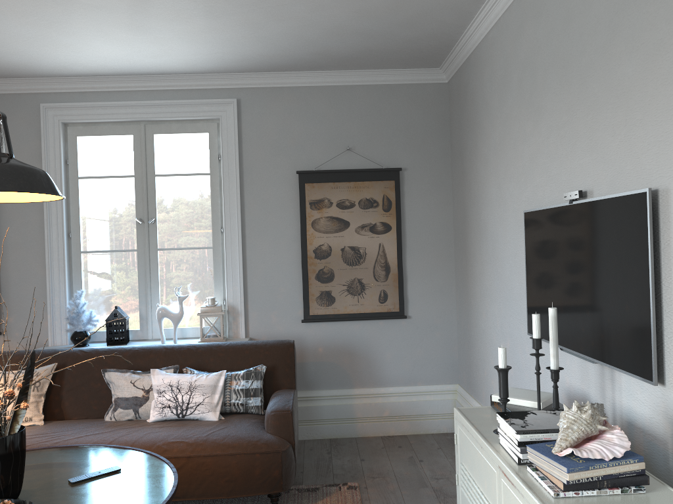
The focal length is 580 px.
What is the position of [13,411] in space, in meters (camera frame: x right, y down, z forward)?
(-1.24, 0.63, 2.24)

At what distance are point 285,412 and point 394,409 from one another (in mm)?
1369

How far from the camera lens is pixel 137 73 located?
166 inches

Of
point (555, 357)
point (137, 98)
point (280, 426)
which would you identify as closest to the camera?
point (555, 357)

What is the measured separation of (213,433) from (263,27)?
2.34m

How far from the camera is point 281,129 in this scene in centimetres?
438

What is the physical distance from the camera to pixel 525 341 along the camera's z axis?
2.99m

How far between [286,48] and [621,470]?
316cm

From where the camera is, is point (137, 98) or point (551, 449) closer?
point (551, 449)

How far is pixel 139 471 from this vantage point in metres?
2.52

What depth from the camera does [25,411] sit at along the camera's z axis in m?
2.24

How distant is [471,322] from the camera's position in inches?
158

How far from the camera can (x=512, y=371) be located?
3.20 metres

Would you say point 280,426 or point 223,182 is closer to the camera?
point 280,426

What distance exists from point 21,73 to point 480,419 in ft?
12.7

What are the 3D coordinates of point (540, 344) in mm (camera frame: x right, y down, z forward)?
(684, 322, 1955)

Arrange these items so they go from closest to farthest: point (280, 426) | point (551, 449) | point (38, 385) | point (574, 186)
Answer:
point (551, 449) → point (574, 186) → point (280, 426) → point (38, 385)

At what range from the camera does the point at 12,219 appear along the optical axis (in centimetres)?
430

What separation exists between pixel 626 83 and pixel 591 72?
0.86ft

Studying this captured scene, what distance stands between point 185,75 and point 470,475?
3.40 m

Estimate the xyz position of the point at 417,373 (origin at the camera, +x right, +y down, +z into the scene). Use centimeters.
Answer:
(62, 95, 442)

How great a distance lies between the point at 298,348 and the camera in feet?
14.4

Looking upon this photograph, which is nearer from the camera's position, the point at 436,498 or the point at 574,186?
the point at 574,186
